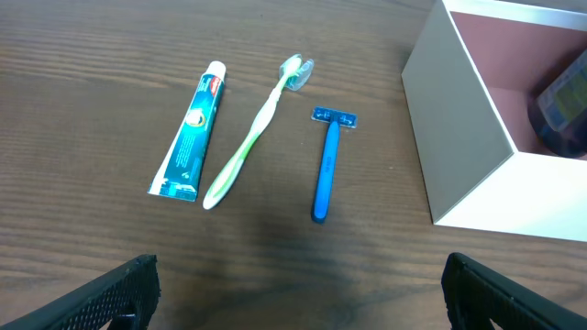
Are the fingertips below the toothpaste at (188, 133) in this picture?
Yes
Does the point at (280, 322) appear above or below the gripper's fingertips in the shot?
Below
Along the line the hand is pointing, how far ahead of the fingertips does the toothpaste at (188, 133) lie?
Approximately 16 centimeters
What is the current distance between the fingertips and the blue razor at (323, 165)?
Approximately 15 centimeters
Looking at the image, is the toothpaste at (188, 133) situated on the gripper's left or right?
Left
